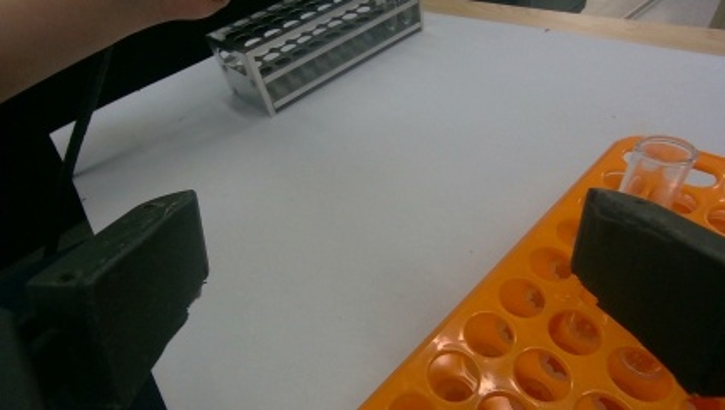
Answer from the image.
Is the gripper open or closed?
The gripper is open, with its two jaws wide apart.
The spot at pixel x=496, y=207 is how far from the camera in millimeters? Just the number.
255
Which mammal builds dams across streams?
The beaver
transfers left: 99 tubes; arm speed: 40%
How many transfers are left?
There are 99 tubes left to transfer.
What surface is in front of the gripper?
It is a table with a plain white top or covering.
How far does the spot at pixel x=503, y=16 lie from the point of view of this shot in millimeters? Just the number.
516
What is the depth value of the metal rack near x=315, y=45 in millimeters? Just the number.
410
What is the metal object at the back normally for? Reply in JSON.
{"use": "holding test tubes upright"}
